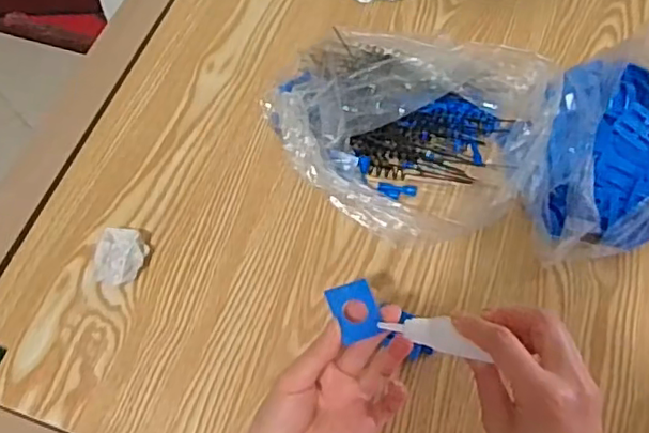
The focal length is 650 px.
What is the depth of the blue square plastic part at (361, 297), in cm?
45.2
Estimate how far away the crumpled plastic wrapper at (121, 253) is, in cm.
57.7
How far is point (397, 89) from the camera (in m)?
0.601
